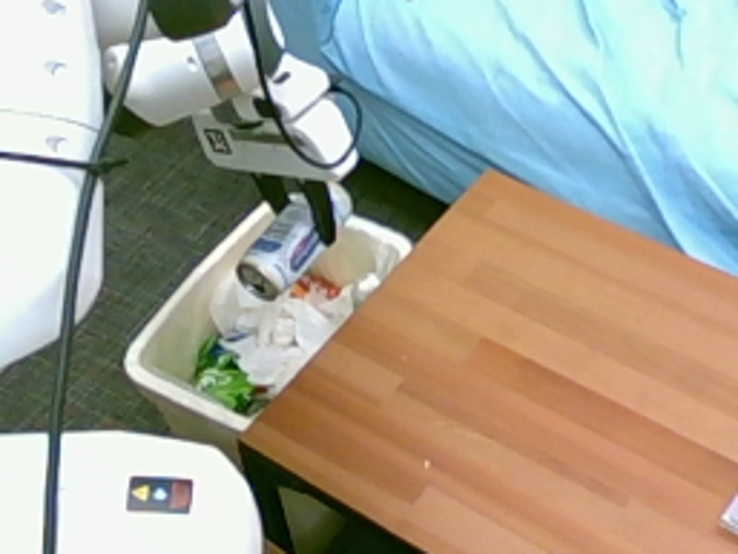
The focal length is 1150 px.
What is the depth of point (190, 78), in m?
0.99
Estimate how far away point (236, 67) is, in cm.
99.8
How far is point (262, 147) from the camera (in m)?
1.17
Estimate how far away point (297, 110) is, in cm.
109.2
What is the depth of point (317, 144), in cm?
110.5
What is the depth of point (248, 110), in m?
1.11
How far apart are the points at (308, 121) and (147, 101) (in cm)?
16.7
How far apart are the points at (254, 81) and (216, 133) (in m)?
0.20
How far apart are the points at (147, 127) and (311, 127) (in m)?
0.16
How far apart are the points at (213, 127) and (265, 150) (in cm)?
7.4
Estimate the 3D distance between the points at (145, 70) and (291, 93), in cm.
15.6
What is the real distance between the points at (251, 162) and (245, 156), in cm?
0.8
